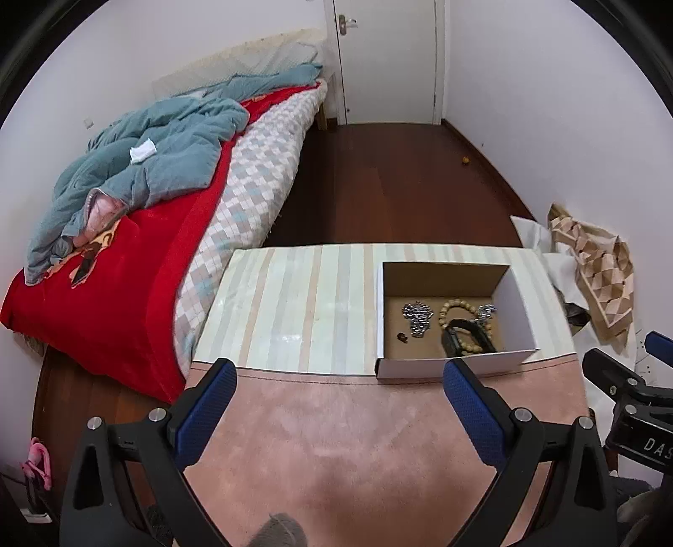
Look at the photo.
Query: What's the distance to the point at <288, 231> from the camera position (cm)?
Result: 112.5 cm
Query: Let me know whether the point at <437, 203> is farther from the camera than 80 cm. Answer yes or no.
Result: yes
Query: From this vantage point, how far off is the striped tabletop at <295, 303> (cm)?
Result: 35.8 cm
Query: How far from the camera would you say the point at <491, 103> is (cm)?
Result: 106.4 cm
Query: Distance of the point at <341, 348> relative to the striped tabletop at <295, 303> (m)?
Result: 0.095 m
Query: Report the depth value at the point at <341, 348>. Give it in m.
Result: 0.313 m
